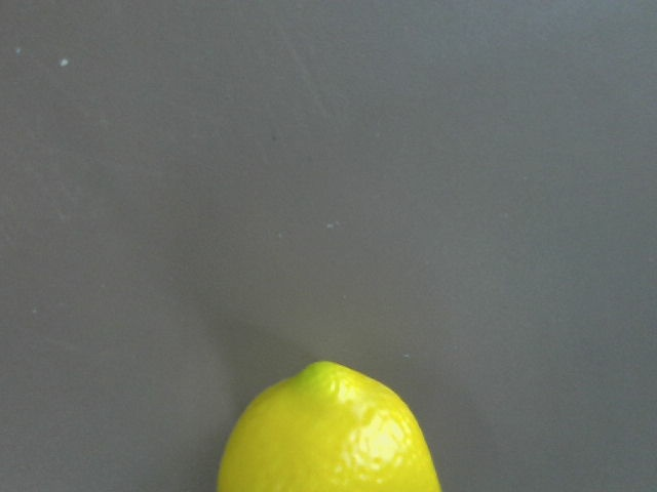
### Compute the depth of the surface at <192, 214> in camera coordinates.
146 mm.

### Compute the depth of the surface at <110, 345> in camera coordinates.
146 mm.

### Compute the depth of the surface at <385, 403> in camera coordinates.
135 mm.

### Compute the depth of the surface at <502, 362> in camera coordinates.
187 mm.

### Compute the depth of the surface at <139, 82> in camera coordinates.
136 mm.

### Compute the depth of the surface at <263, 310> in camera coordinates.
157 mm.

